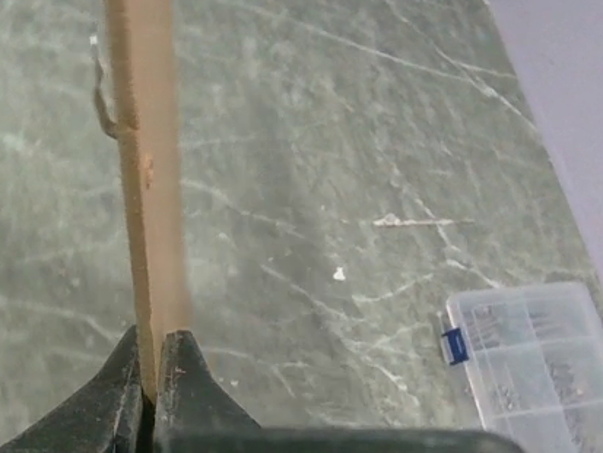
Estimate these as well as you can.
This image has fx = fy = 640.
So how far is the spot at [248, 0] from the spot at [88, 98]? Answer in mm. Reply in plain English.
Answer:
Estimated: 209 mm.
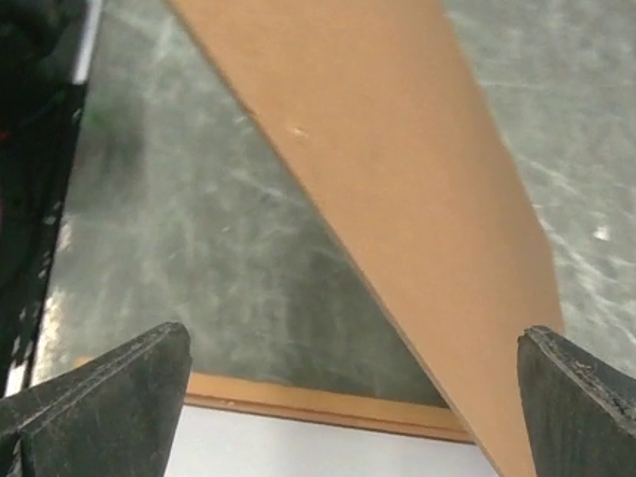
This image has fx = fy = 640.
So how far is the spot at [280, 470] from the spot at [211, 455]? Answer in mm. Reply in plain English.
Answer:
Estimated: 49 mm.
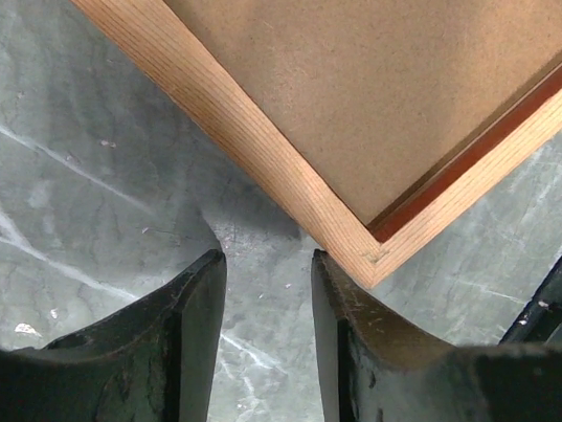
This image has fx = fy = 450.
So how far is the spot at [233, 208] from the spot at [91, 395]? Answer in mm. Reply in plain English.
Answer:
Estimated: 97 mm.
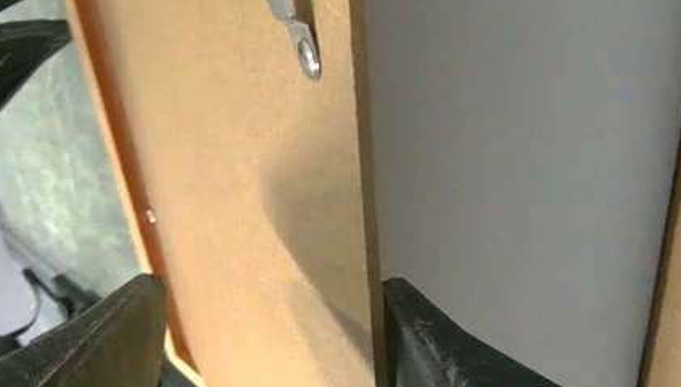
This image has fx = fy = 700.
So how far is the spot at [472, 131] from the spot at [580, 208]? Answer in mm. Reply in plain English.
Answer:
Estimated: 43 mm.
